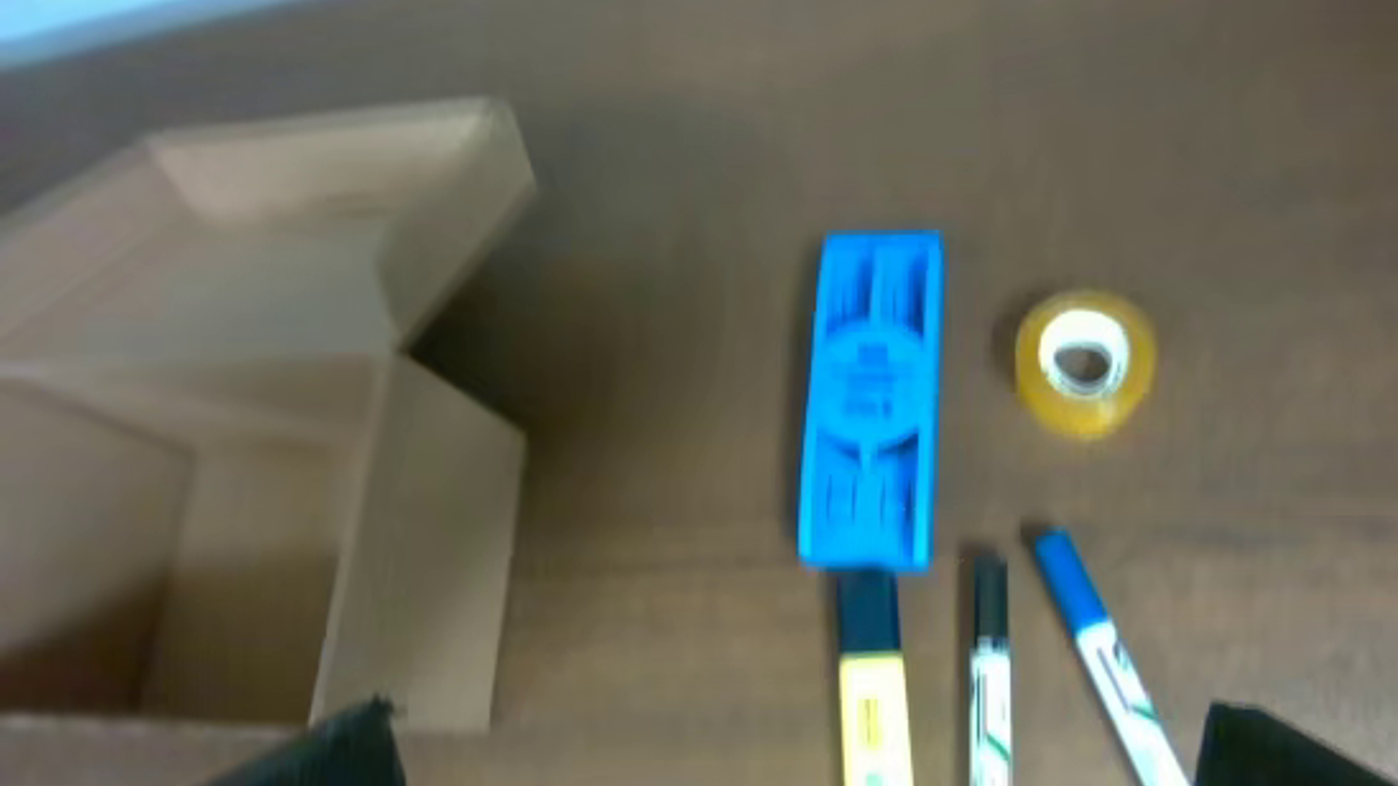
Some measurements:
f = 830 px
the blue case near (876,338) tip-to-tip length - 6in
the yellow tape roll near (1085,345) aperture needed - 2in
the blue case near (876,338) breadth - 2in
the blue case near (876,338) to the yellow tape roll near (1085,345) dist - 3in
